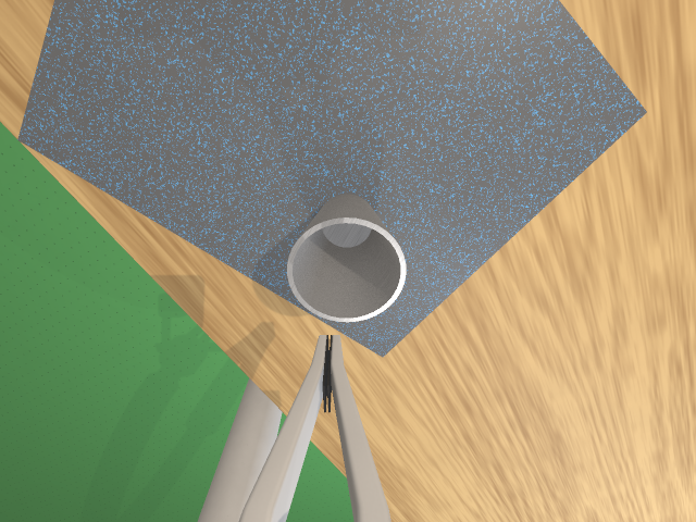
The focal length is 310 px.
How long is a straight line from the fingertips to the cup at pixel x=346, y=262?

~8.9 centimeters.

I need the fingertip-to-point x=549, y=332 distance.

~25.3 centimeters.

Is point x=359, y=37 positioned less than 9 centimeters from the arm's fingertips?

No.

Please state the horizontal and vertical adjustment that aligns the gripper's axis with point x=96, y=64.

15.5 centimeters left and 13.6 centimeters up.

